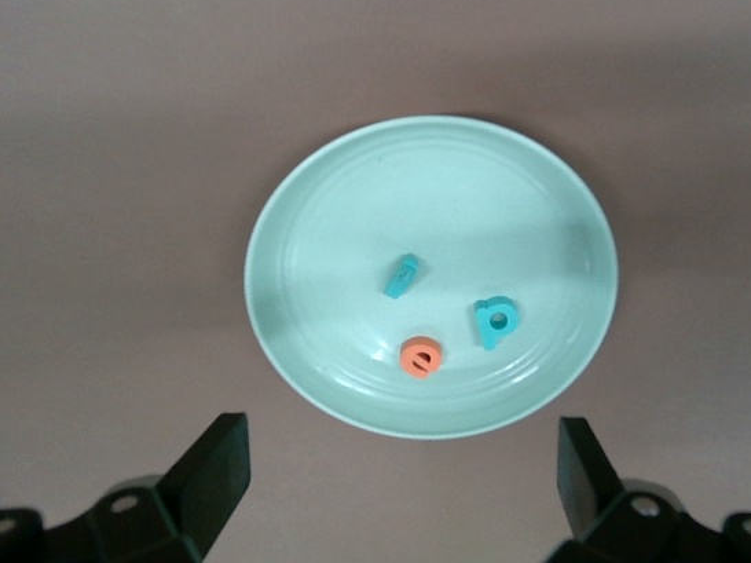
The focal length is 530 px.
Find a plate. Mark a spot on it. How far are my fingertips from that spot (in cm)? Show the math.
Where the fingertips would meet: at (408, 428), depth ≈ 16.4 cm
Plate: at (457, 194), depth ≈ 28.6 cm
Ahead = object depth − fingertip depth = 28.6 − 16.4 = 12.2 cm
Right of the fingertips ≈ 1.8 cm
Down from the fingertips ≈ -8.1 cm
Distance = √(ahead² + right² + down²) = √(12.2² + 1.8² + (-8.1)²) = 14.8 cm
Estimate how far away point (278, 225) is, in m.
0.276
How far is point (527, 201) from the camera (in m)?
0.287
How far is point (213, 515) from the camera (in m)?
0.126
